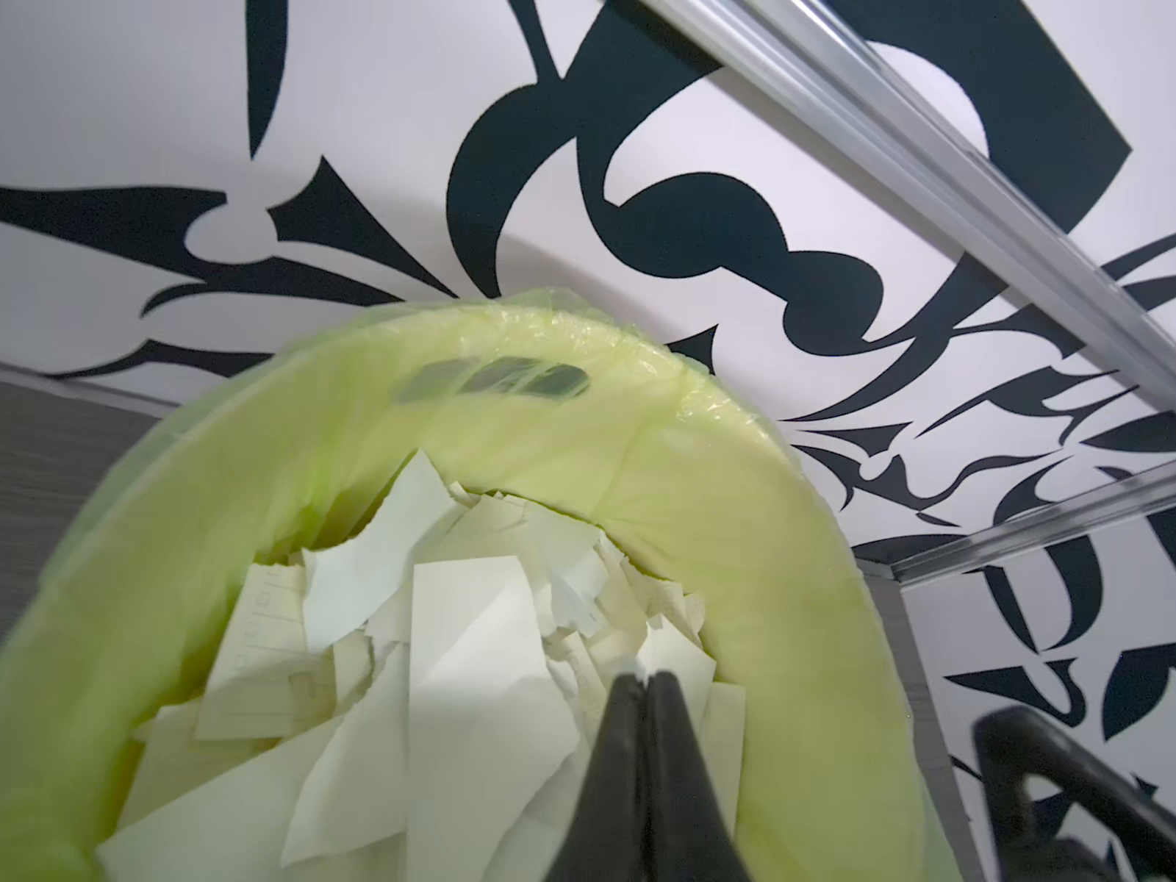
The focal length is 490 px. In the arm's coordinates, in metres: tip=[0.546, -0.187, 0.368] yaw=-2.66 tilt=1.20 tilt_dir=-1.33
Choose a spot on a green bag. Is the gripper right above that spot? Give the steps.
Green bag: pixel (551, 409)
Where the gripper would land: (438, 769)
Error right in the picture ≈ 0.006 m
Error up in the picture ≈ 0.130 m
Picture right, in the arm's axes = (cos(yaw), sin(yaw)) = (cos(-2.66), sin(-2.66)) = (-0.886, -0.463)
Picture up, in the arm's axes = (-sin(yaw), cos(yaw)) = (0.463, -0.886)
Move = error right × picture right + error up × picture up = 0.006 × (-0.886, -0.463) + 0.130 × (0.463, -0.886) = (0.055, -0.118) m
Target = tip + move = (0.546, -0.187) + (0.055, -0.118) = (0.601, -0.305) m
Distance to move = √(0.055² + (-0.118)²) = 0.130 m
Lined up (within 0.02 m)? 0.130 ≥ 0.02, so no
